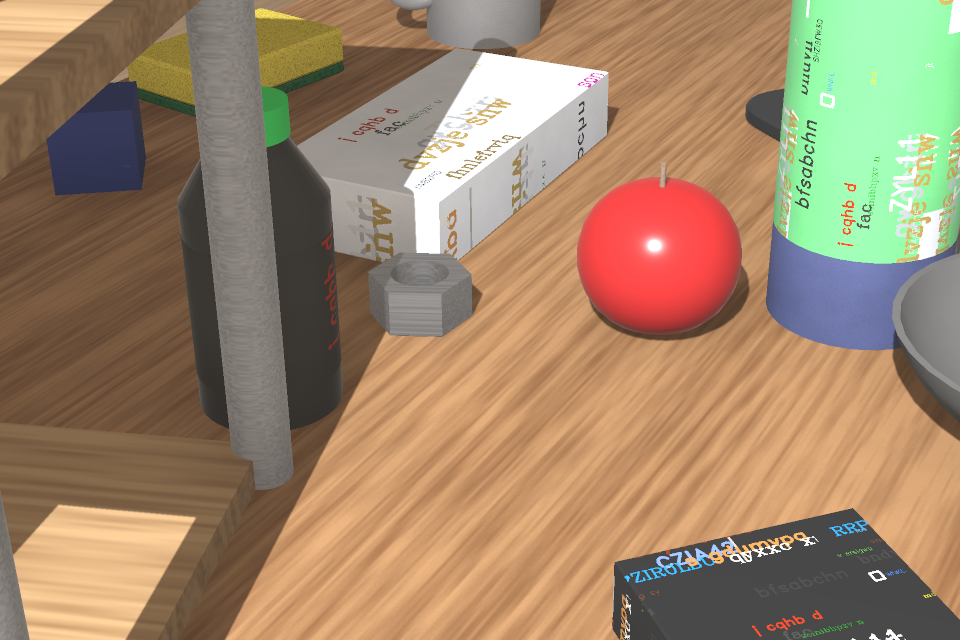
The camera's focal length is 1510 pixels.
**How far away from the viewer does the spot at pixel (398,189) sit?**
681 mm

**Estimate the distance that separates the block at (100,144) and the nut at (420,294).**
228 mm

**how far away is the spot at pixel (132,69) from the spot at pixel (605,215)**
388 mm

